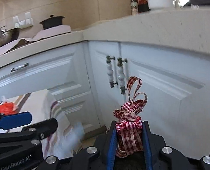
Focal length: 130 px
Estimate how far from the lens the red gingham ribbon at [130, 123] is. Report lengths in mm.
109 mm
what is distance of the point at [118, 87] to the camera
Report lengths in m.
0.496 m
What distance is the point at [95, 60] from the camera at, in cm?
70.1 cm
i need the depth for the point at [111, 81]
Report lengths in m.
0.475 m
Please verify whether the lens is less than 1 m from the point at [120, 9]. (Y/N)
Y
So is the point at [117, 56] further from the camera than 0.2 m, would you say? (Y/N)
Y
